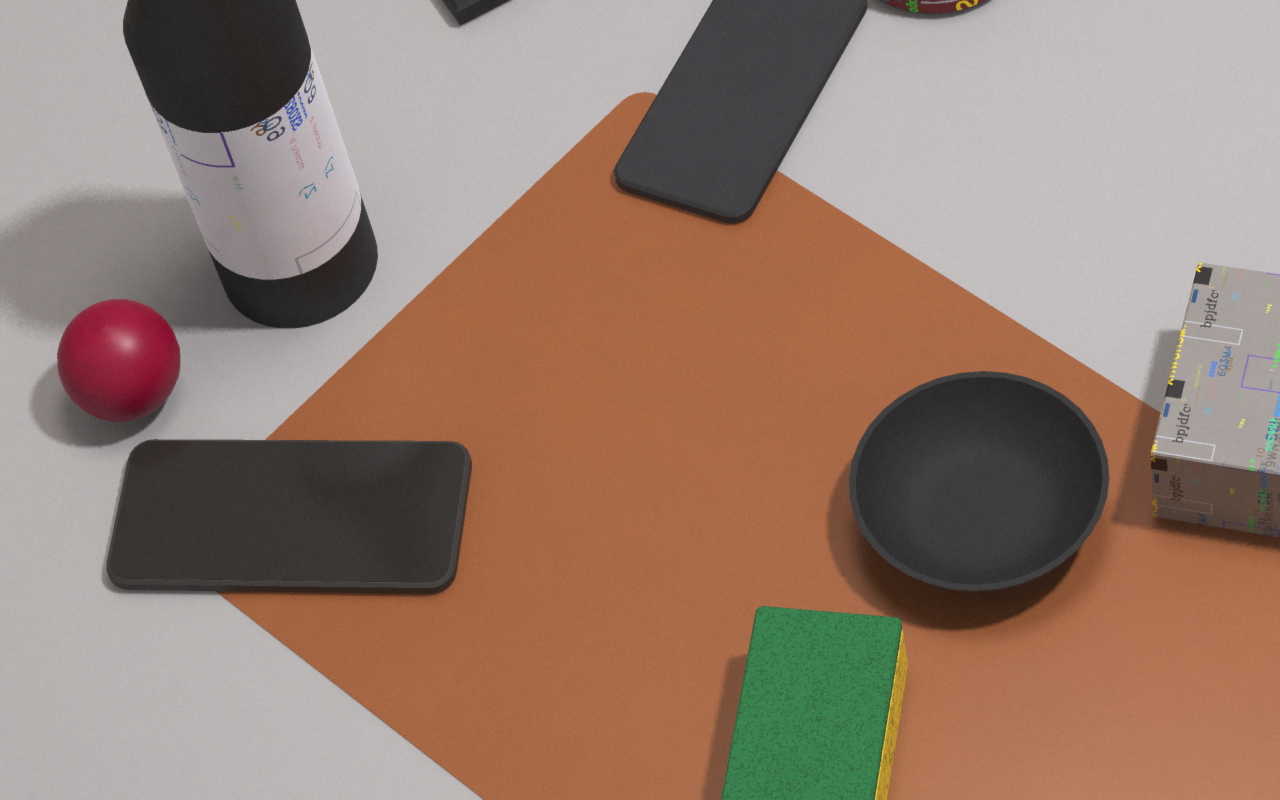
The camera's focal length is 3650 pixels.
From the lens, the spot at [636, 130] is about 1.75 m away.
The camera is separated from the ball at [118, 360] by 1.66 m.
From the lens, the spot at [1244, 458] is about 1.55 m away.
The bowl at [979, 481] appears at a camera distance of 1.61 m.
The camera is separated from the phone at [291, 516] by 1.65 m.
Judging by eye, the spot at [318, 564] is 1.63 m from the camera.
The spot at [258, 509] lies at roughly 1.65 m from the camera.
The camera depth at the spot at [327, 613] is 1.63 m.
